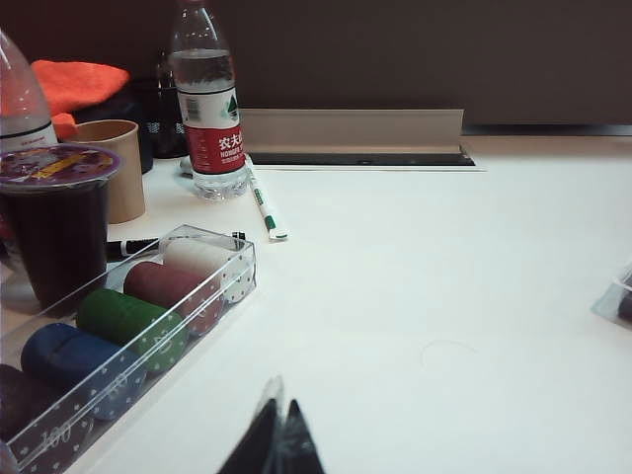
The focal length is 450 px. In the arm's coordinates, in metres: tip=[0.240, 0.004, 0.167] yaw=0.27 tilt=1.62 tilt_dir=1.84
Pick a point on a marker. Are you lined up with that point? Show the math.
Marker: at (275, 232)
Going straight down, the gripper lands: below the picture
Gap right in the picture ≈ -0.048 m
Gap up in the picture ≈ 0.340 m
Picture right, in the arm's axes = (cos(yaw), sin(yaw)) = (cos(0.27), sin(0.27)) = (0.964, 0.267)
Picture up, in the arm's axes = (-sin(yaw), cos(yaw)) = (-0.267, 0.964)
Move = gap right × picture right + gap up × picture up = -0.048 × (0.964, 0.267) + 0.340 × (-0.267, 0.964) = (-0.137, 0.315) m
Goal = tip + move = (0.240, 0.004) + (-0.137, 0.315) = (0.103, 0.319) m
Length of the move = √((-0.137)² + 0.315²) = 0.344 m
Lined up (within 0.02 m)? 0.344 ≥ 0.02, so no
